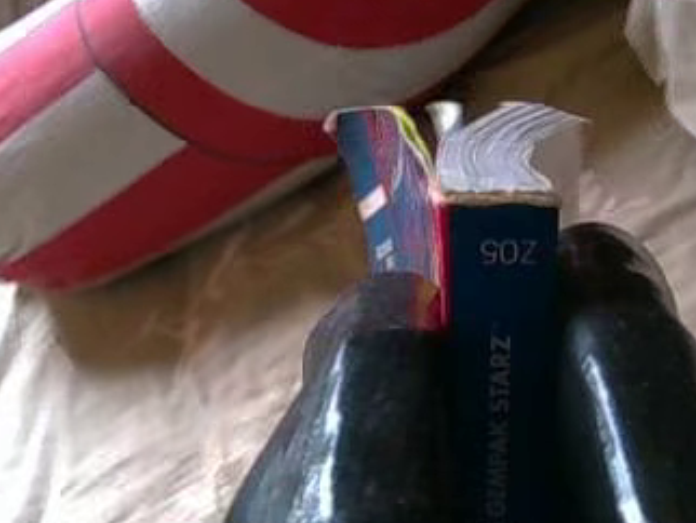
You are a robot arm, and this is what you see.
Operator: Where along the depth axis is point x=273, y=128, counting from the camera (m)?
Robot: Roughly 0.642 meters from the viewpoint.
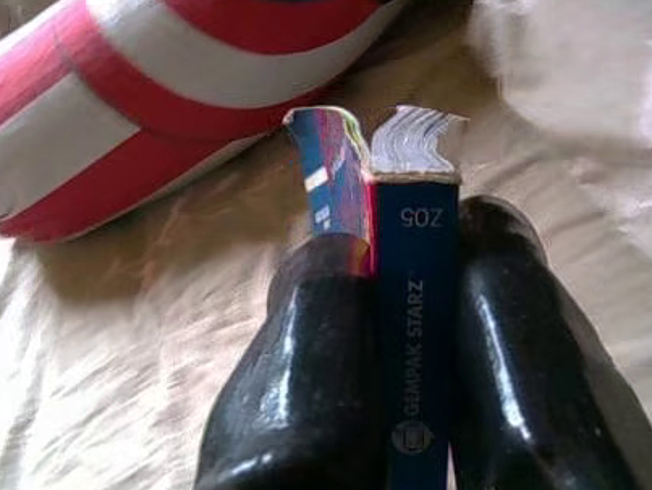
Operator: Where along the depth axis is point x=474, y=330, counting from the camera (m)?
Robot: Roughly 0.067 meters from the viewpoint.
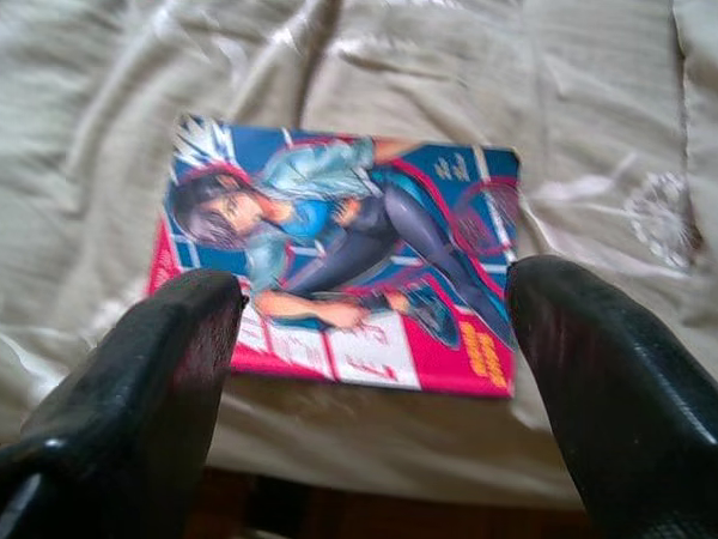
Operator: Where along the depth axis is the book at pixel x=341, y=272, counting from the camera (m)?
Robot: Roughly 0.255 meters from the viewpoint.
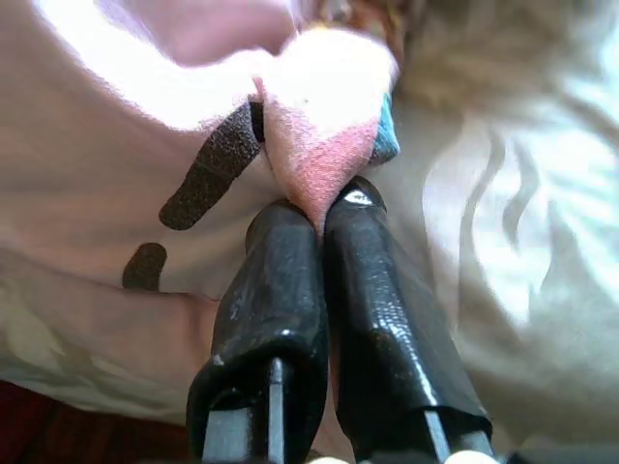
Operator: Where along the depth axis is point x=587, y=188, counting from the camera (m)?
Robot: Roughly 0.133 meters from the viewpoint.
